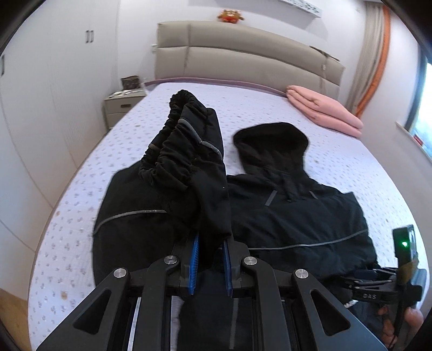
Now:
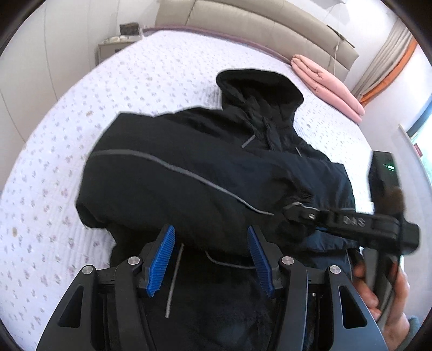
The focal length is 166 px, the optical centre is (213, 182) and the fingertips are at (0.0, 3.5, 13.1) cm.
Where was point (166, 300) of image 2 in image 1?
[229, 335]
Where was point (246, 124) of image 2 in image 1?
[268, 183]
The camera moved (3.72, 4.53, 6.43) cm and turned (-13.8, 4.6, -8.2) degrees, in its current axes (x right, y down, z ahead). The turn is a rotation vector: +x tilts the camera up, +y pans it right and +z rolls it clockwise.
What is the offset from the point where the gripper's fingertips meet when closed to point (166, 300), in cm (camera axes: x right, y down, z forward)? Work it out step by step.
In image 1: (229, 335)
Lens distortion: too large to triangulate
Depth ≈ 16.0 cm
Right of the camera ≈ -5.8 cm
Down from the camera ≈ 14.5 cm
Offset = (right, down, depth) − fingertips = (-5.8, 14.5, 16.0) − (0.0, 3.5, 13.1) = (-5.8, 11.0, 2.9) cm
Between the fingers? no
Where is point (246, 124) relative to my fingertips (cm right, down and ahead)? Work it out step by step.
In image 1: (268, 183)
Lens distortion: too large to triangulate
Depth ≈ 33.4 cm
Right of the camera ≈ 7.0 cm
Down from the camera ≈ -12.4 cm
Offset = (right, down, depth) − fingertips = (7.0, -12.4, 33.4) − (0.0, 3.5, 13.1) = (7.0, -15.9, 20.3) cm
Between the fingers? no
